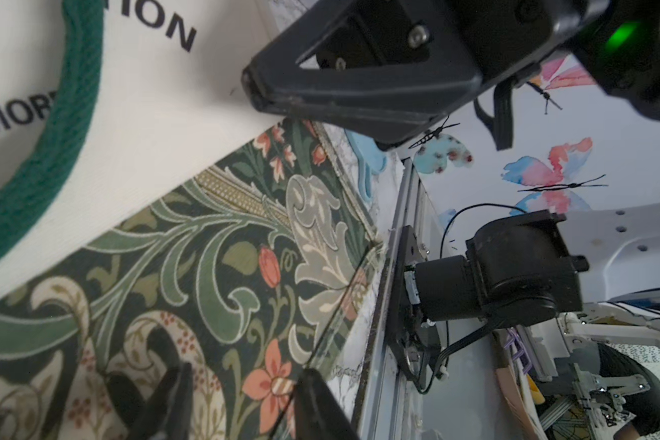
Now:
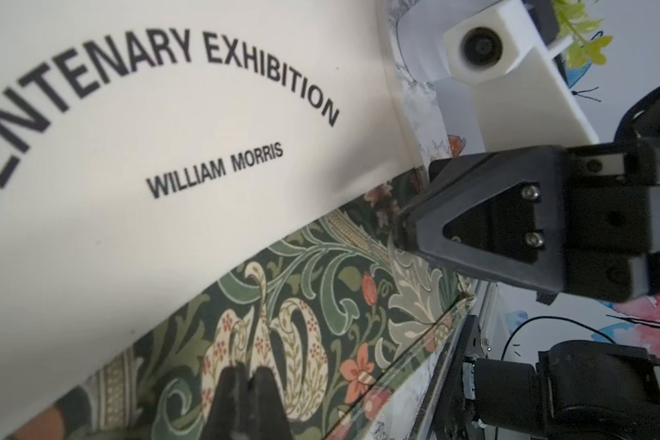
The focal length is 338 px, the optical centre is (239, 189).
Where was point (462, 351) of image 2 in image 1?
[402, 262]
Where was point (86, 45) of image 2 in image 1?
out of view
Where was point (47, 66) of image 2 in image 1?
out of view
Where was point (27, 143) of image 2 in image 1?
out of view
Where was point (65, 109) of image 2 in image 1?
out of view
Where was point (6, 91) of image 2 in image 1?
out of view
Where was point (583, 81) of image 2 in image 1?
out of view
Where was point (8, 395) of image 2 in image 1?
out of view
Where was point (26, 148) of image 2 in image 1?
out of view
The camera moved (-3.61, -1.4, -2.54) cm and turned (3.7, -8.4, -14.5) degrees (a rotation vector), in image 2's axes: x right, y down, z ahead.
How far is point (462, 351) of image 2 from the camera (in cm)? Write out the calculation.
In image 1: (402, 262)
Lens distortion: small, but non-square pixels can throw off triangulation
Depth ≈ 39.1 cm
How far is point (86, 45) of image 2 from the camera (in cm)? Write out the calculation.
In image 1: out of view, so can't triangulate
Depth ≈ 9.3 cm
